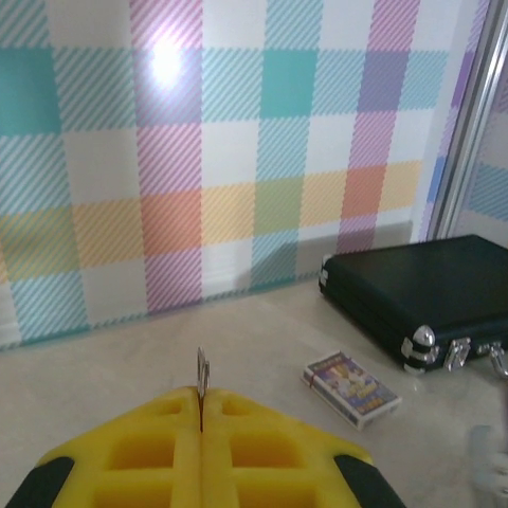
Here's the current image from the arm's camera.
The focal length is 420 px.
### For a robot that picked up the small box @ (348, 388), which way would it carry it to reach the black case @ (440, 302), left or right in the frame?
A) left
B) right
B

### From the black case @ (440, 302), is the small box @ (348, 388) down or up in the frame?
A) down
B) up
A

